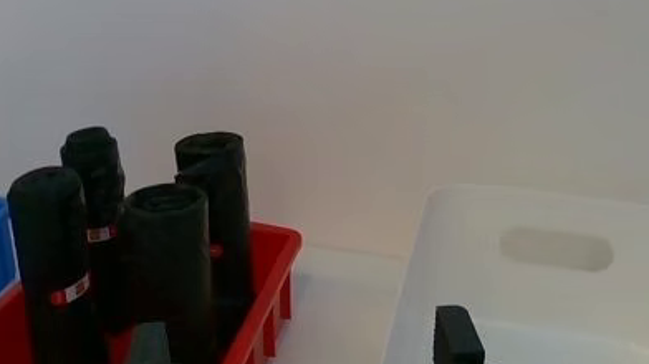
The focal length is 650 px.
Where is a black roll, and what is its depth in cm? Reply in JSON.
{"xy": [70, 363], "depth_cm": 41.9}
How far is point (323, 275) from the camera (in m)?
0.58
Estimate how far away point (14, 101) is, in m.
0.66
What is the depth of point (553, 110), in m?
0.51
